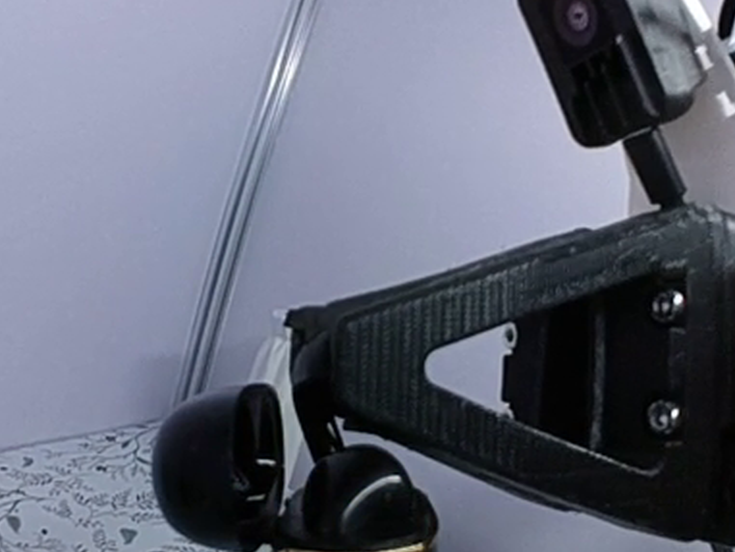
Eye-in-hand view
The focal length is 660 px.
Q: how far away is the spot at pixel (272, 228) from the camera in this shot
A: I'd say 36.8 in.
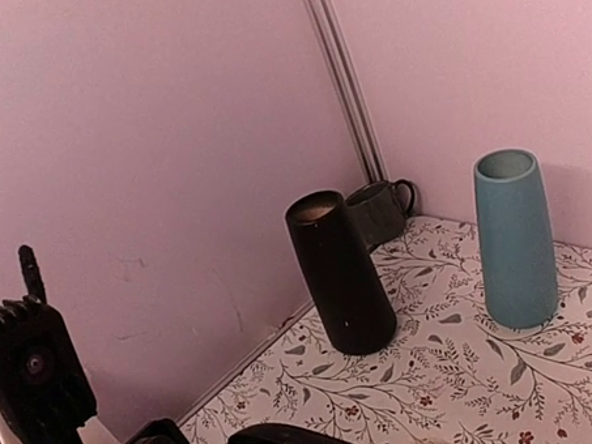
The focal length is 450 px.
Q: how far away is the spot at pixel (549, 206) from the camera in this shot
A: I'd say 23.0 in.
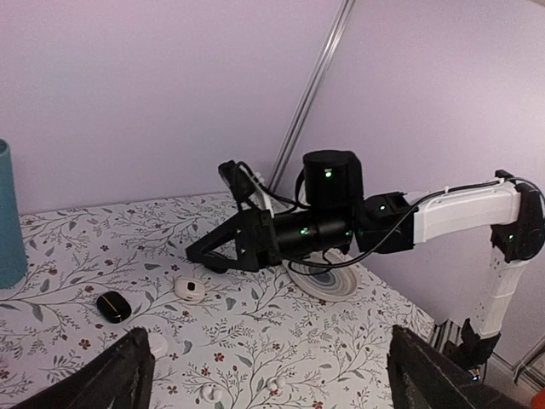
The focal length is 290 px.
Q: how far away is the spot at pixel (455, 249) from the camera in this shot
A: I'd say 26.3 in.
